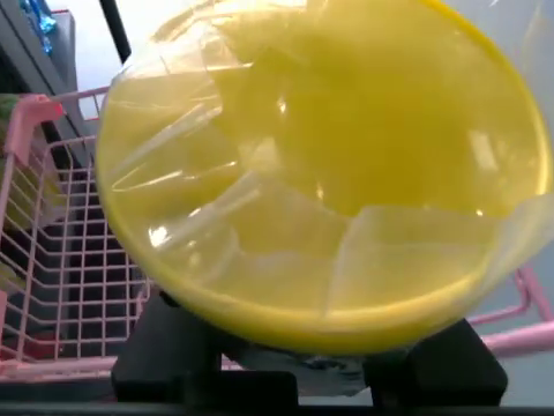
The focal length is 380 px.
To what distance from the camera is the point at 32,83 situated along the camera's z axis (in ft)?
1.65

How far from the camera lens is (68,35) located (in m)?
0.73

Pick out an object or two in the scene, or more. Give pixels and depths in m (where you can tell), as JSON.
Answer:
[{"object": "yellow lid", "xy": [326, 173]}, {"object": "cart basket", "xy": [2, 302], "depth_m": 0.321}]

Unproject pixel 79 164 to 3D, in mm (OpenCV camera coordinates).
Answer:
(-297, -64, 557)

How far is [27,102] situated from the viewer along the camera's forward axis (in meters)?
0.41

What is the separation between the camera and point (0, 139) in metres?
0.47

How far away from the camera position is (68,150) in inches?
20.49

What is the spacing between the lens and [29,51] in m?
0.50

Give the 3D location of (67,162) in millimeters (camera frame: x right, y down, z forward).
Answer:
(-303, -66, 538)

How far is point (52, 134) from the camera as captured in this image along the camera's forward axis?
1.641ft

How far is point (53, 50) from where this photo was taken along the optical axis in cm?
68.6
